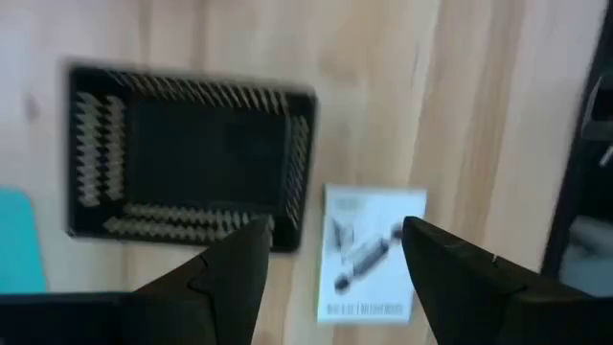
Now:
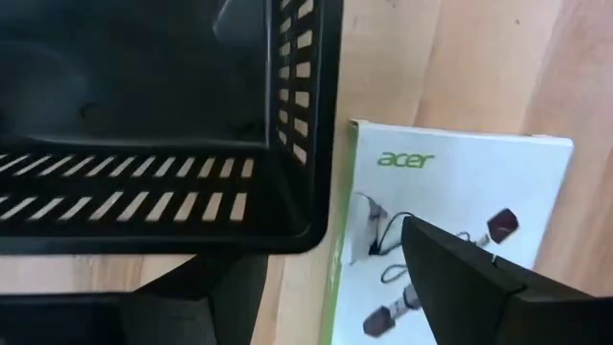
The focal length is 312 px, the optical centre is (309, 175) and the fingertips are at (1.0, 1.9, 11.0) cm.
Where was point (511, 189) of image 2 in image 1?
[400, 215]
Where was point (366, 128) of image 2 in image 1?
[330, 188]
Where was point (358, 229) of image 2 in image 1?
[329, 236]
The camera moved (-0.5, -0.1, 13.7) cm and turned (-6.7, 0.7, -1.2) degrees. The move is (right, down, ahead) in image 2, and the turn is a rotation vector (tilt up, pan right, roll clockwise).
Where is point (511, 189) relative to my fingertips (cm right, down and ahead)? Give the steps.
Same point in image 1: (400, 215)
Lens distortion: small
Corrected for the turn = (400, 215) rotated by (6.7, -0.7, 1.2) degrees = (395, 180)
Shift in x = 395 - 511 = -116 px
Pixels from centre = 395 - 309 = 86 px
Depth = (focal length × move right - pixels from centre × move ahead) / shift = (312 × (-0.5) - 86 × 13.7) / (-116) = (-156 - 1178.2) / (-116) = -1334.2 / (-116) = 11.5 cm
Right of the camera = (x - centre x) × depth / focal length = (511 - 309) × 11.5 / 312 = 7.4 cm
Down from the camera = (y - centre y) × depth / focal length = (189 - 175) × 11.5 / 312 = 0.5 cm
From the fingertips = (right, down, depth) - fingertips = (7.4, 0.5, 11.5) - (1.0, 1.9, 11.0) = (6.4, -1.4, 0.5) cm
Between the fingers? no
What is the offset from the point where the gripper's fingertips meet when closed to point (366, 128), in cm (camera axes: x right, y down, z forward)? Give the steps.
Same point in image 1: (330, 188)
Lens distortion: small
Corrected for the turn = (330, 188) rotated by (6.7, -0.7, 1.2) degrees = (326, 152)
Shift in x = 326 - 366 = -40 px
Pixels from centre = 326 - 309 = 17 px
Depth = (focal length × move right - pixels from centre × move ahead) / shift = (312 × (-0.5) - 17 × 13.7) / (-40) = (-156 - 232.9) / (-40) = -388.9 / (-40) = 9.7 cm
Right of the camera = (x - centre x) × depth / focal length = (366 - 309) × 9.7 / 312 = 1.8 cm
Down from the camera = (y - centre y) × depth / focal length = (128 - 175) × 9.7 / 312 = -1.5 cm
From the fingertips = (right, down, depth) - fingertips = (1.8, -1.5, 9.7) - (1.0, 1.9, 11.0) = (0.8, -3.4, -1.3) cm
Between the fingers? no
